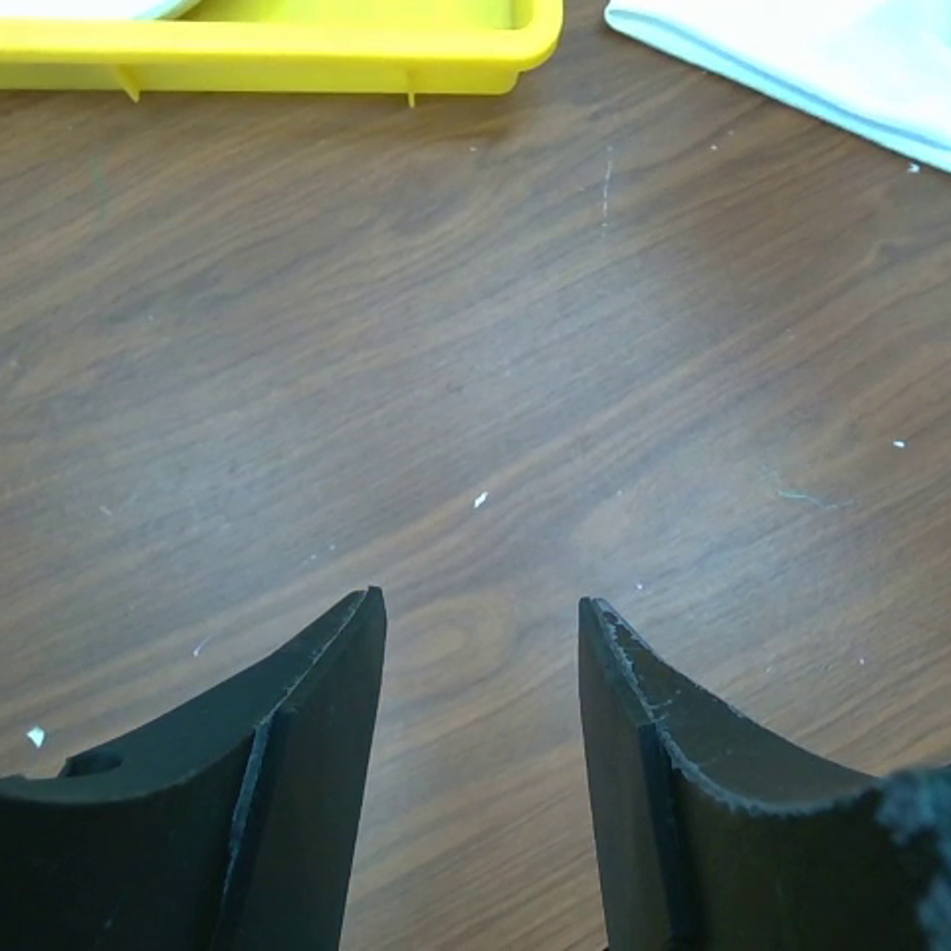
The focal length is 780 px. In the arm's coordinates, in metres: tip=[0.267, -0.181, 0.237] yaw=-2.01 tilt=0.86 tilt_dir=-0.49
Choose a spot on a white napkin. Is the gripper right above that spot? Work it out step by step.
White napkin: at (876, 68)
Going straight down, the gripper lands at: (469, 541)
Error right in the image ~ 0.196 m
Error up in the image ~ 0.229 m
Image right, in the arm's axes = (cos(yaw), sin(yaw)) = (cos(-2.01), sin(-2.01)) = (-0.425, -0.905)
Image up, in the arm's axes = (-sin(yaw), cos(yaw)) = (0.905, -0.425)
Move = error right * image right + error up * image up = 0.196 * (-0.425, -0.905) + 0.229 * (0.905, -0.425) = (0.124, -0.275) m
Goal = tip + move = (0.267, -0.181) + (0.124, -0.275) = (0.391, -0.456) m
Length of the move = sqrt(0.124**2 + (-0.275)**2) = 0.302 m
Lined up (within 0.02 m)? 0.302 >= 0.02, so no
